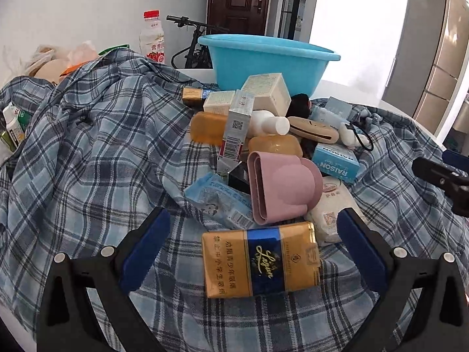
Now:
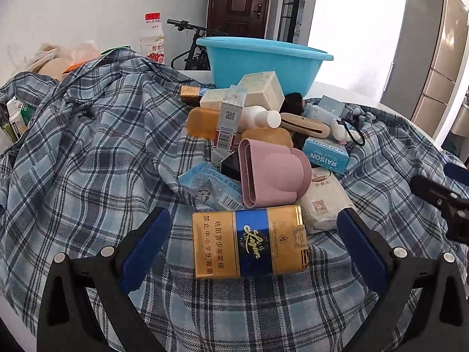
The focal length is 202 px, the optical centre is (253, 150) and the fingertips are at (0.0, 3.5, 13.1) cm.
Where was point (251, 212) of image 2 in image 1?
[263, 231]
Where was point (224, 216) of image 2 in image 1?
[235, 236]
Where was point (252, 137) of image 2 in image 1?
[261, 147]
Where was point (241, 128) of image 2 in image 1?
[248, 135]
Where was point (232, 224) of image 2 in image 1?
[244, 244]
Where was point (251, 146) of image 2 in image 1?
[261, 160]
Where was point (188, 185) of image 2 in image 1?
[195, 198]
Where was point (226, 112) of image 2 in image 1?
[233, 121]
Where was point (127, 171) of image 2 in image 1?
[129, 184]
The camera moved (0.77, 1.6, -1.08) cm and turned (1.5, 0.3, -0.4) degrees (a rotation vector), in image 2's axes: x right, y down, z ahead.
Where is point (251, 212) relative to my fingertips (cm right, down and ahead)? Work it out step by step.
In image 1: (263, 231)
Lens distortion: too large to triangulate
Depth by eye ≈ 14.8 cm
Right of the camera ≈ -0.2 cm
Down from the camera ≈ 4.7 cm
From the fingertips = (right, down, depth) − fingertips = (-0.2, 4.7, 14.8) − (0.0, 3.5, 13.1) = (-0.2, 1.2, 1.7) cm
Is that point where the fingertips would close? maybe
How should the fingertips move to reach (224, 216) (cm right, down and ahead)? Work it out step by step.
In image 1: (235, 236)
Lens distortion: too large to triangulate
Depth by eye ≈ 14.6 cm
Right of the camera ≈ -2.2 cm
Down from the camera ≈ 5.0 cm
From the fingertips = (right, down, depth) − fingertips = (-2.2, 5.0, 14.6) − (0.0, 3.5, 13.1) = (-2.2, 1.5, 1.5) cm
Is that point where the fingertips would close? no
